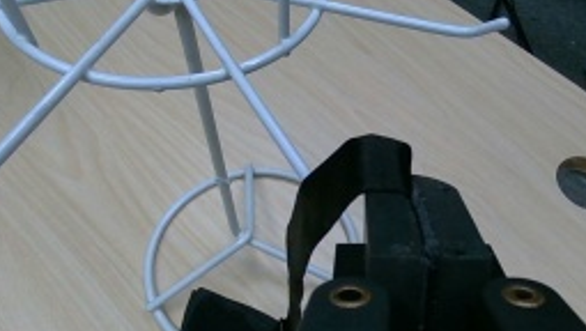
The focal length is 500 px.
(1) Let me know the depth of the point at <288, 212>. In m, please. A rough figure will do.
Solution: 0.35 m
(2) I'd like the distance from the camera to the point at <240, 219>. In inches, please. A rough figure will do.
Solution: 14 in
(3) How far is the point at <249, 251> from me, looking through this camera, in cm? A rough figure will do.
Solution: 34 cm
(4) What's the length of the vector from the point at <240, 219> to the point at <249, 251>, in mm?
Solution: 26 mm
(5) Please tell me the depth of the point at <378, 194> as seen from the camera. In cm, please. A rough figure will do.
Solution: 10 cm
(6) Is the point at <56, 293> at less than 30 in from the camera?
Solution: yes
